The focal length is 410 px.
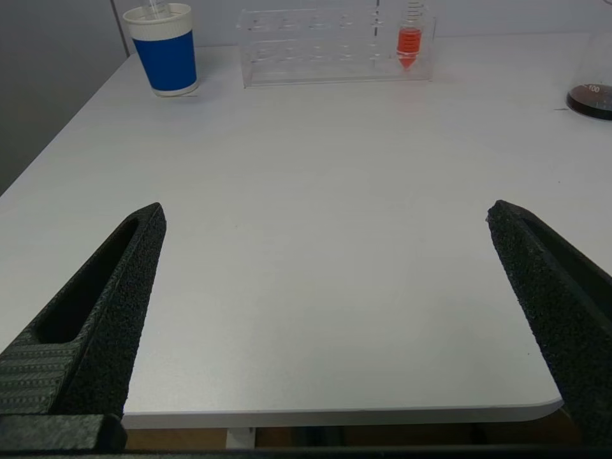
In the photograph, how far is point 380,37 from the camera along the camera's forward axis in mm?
566

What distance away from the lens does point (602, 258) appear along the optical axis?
0.288 m

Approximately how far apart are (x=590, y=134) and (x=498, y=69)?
7.16 inches

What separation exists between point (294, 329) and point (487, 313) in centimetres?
12.1

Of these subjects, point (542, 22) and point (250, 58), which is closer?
point (250, 58)

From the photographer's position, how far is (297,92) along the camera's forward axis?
0.516 m

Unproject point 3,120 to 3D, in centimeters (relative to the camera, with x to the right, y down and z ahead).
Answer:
(-61.2, -22.0, 81.3)

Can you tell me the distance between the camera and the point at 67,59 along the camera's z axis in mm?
713

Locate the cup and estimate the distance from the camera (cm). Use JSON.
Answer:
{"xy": [164, 47], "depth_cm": 47.4}

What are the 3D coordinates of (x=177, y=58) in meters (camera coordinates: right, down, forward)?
(-0.155, -0.205, 0.488)

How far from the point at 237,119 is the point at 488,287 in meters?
0.323

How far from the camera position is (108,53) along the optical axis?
69.8cm

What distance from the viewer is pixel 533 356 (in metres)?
0.236

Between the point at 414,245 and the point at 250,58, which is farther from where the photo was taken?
the point at 250,58

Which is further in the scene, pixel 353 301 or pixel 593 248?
pixel 593 248

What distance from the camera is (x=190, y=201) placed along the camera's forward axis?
0.356m

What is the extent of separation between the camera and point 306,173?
0.380m

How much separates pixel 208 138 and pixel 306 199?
153 mm
